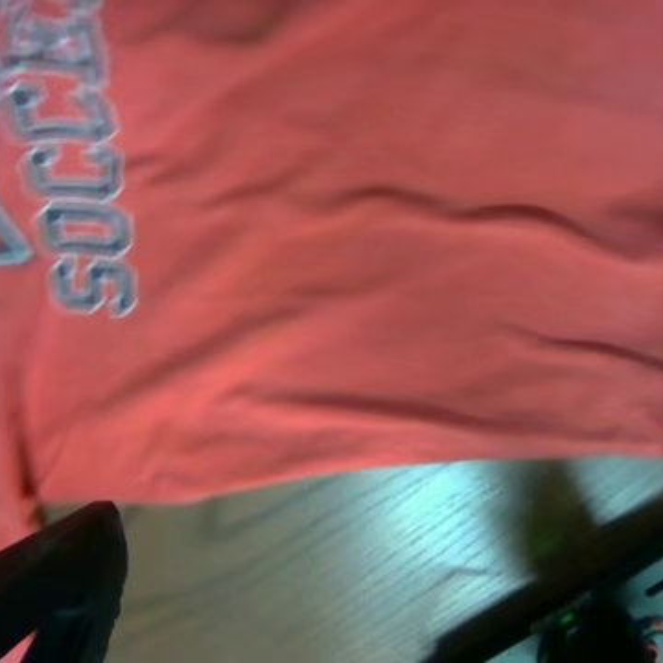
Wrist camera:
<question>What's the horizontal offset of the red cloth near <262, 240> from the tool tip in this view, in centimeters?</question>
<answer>left by 9 cm</answer>
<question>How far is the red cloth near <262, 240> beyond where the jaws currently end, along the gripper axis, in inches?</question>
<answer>10 in</answer>
